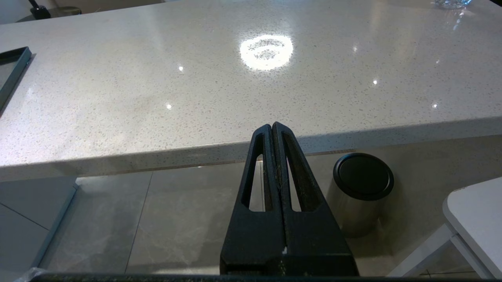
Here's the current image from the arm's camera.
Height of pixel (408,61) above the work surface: 0 in.
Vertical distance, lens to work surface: 10 in.
